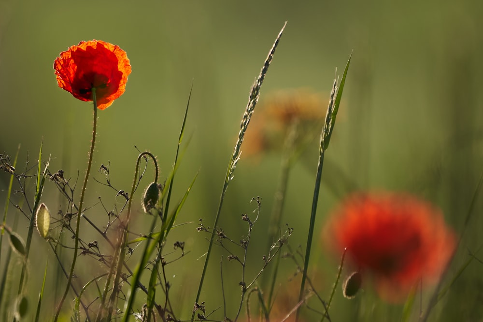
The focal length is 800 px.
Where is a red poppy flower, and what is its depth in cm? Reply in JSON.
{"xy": [392, 240], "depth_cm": 39.3}
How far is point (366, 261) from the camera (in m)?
0.385
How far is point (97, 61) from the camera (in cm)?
32.6
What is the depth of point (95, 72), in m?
0.326
